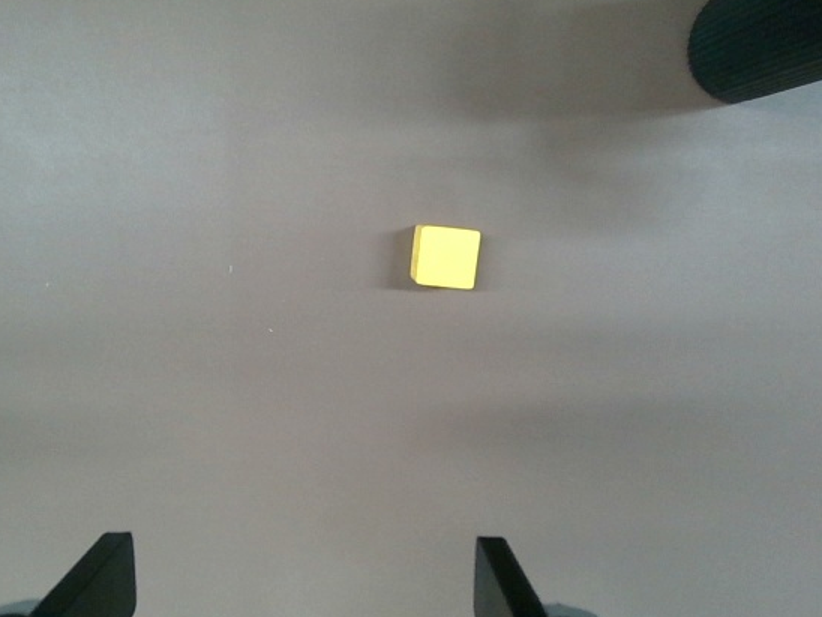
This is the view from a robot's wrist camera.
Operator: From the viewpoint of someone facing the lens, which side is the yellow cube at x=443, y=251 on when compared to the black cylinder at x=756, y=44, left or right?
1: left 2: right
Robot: 2
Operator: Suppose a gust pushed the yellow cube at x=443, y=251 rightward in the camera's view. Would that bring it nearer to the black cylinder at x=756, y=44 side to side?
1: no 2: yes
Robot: 2
